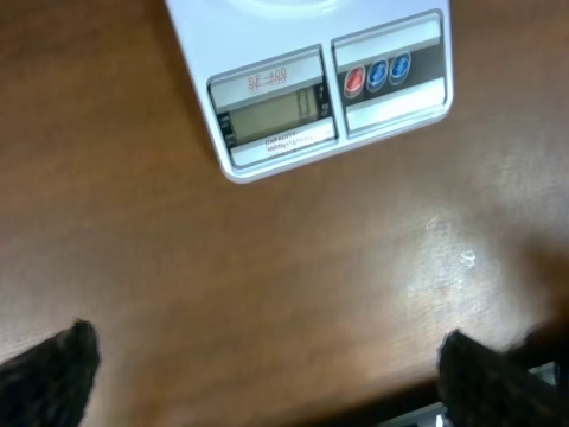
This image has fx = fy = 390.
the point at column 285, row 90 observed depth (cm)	22.1
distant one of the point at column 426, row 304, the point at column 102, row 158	point at column 426, row 304
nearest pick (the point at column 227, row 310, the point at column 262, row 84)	point at column 262, row 84
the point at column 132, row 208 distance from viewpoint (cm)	24.4
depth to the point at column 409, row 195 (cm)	27.6
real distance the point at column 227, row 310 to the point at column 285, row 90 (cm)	15.6
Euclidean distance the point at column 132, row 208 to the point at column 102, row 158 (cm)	3.5
